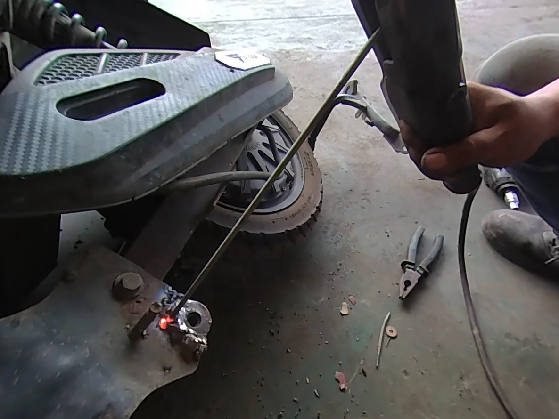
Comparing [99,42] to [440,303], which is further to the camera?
[440,303]

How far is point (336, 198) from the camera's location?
66.7 centimetres

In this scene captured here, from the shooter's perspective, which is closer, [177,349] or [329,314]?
[177,349]

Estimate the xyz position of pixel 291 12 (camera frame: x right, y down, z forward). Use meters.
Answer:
(0.073, -1.150, 1.625)

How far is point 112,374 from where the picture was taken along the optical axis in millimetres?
172

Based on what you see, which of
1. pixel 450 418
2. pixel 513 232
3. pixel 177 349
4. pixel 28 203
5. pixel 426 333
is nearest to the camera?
pixel 28 203

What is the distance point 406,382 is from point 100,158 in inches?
19.35

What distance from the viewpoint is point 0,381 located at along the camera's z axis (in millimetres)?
140

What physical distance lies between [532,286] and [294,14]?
5.636ft

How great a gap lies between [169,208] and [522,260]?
63.9 cm

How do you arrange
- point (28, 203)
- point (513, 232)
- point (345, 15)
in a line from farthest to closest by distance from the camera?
1. point (345, 15)
2. point (513, 232)
3. point (28, 203)

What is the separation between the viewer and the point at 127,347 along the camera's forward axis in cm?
19.8

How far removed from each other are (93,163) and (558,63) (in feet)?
1.589

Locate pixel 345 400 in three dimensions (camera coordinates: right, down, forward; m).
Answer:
(0.097, 0.280, 0.407)

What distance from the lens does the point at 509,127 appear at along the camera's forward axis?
0.212 meters

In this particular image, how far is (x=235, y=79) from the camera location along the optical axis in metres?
0.325

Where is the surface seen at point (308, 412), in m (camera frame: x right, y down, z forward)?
(0.041, 0.290, 0.398)

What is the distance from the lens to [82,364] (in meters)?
0.163

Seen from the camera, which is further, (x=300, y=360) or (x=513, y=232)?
(x=513, y=232)

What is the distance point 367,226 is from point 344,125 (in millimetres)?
391

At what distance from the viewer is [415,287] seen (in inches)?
20.18

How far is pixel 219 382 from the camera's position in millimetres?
422

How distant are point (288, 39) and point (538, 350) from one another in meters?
1.433
